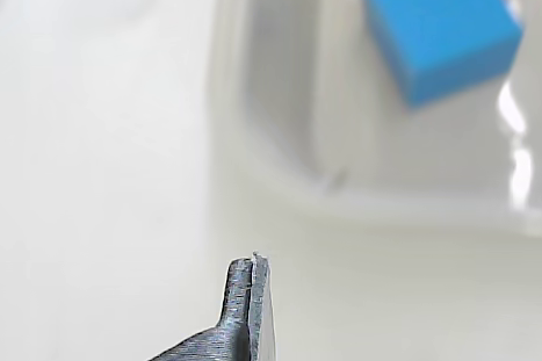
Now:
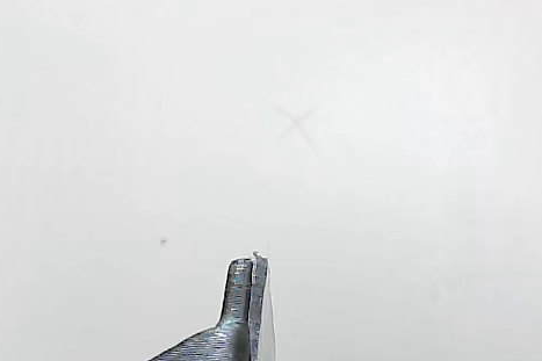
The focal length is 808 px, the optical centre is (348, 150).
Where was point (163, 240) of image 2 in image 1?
out of view
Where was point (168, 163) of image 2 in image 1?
out of view
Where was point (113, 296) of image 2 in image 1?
out of view
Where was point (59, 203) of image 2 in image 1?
out of view
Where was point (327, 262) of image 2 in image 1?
out of view
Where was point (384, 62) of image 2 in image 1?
out of view
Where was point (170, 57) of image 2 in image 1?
out of view
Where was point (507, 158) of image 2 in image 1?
out of view
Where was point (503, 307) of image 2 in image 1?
out of view
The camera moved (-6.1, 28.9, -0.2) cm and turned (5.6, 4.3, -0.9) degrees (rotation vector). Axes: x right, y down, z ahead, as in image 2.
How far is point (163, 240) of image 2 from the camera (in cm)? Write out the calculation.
Match in image 1: out of view, so can't triangulate
Depth by eye ≈ 22.4 cm
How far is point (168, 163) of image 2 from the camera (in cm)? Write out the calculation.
Match in image 1: out of view, so can't triangulate
Depth by eye ≈ 23.3 cm
